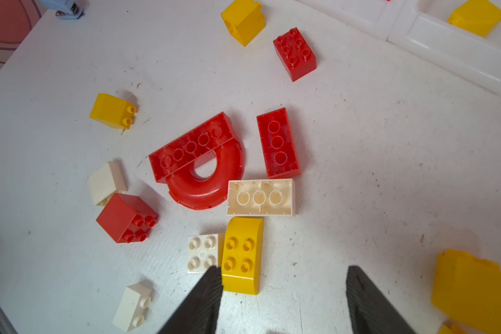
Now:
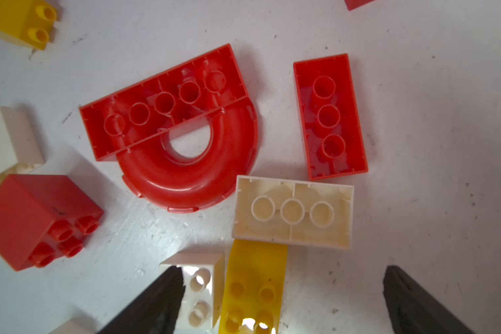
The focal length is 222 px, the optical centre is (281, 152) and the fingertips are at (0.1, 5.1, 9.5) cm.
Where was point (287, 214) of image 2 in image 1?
[256, 200]
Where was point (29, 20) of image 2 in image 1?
[123, 114]
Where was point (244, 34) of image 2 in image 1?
[234, 104]
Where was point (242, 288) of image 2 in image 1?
[233, 244]
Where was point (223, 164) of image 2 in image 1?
[224, 178]
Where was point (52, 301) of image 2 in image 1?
[129, 271]
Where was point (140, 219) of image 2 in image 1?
[178, 217]
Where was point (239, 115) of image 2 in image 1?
[231, 149]
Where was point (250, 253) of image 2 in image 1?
[237, 223]
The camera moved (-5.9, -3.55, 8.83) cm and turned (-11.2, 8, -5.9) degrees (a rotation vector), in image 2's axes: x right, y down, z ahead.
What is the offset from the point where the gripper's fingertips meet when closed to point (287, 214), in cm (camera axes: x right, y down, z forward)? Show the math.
In image 1: (256, 200)
Lens distortion: small
With the camera's turn undone = (256, 200) rotated by (11.2, -8, 5.9) degrees = (222, 152)
Shift in x = 222 - 287 = -65 px
Pixels from centre = 222 - 281 = -59 px
Depth = (focal length * move right - pixels from centre * move ahead) / shift = (222 * (-5.9) - (-59) * 8.83) / (-65) = (-1309.8 - (-520.97)) / (-65) = -788.83 / (-65) = 12.1 cm
Right of the camera ≈ 0.3 cm
Down from the camera ≈ 3.2 cm
From the fingertips = (right, down, depth) - fingertips = (0.3, 3.2, 12.1) - (0.1, 5.1, 9.5) = (0.2, -1.9, 2.6) cm
Between the fingers? no
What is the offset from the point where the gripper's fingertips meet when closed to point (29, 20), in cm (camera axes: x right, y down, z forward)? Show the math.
In image 1: (123, 114)
Lens distortion: small
With the camera's turn undone = (123, 114) rotated by (11.2, -8, 5.9) degrees = (66, 37)
Shift in x = 66 - 29 = 37 px
Pixels from centre = 66 - 281 = -215 px
Depth = (focal length * move right - pixels from centre * move ahead) / shift = (222 * (-5.9) - (-215) * 8.83) / 37 = (-1309.8 - (-1898.45)) / 37 = 588.65 / 37 = 15.9 cm
Right of the camera ≈ -18.1 cm
Down from the camera ≈ -8.8 cm
From the fingertips = (right, down, depth) - fingertips = (-18.1, -8.8, 15.9) - (0.1, 5.1, 9.5) = (-18.2, -13.9, 6.4) cm
Between the fingers? no
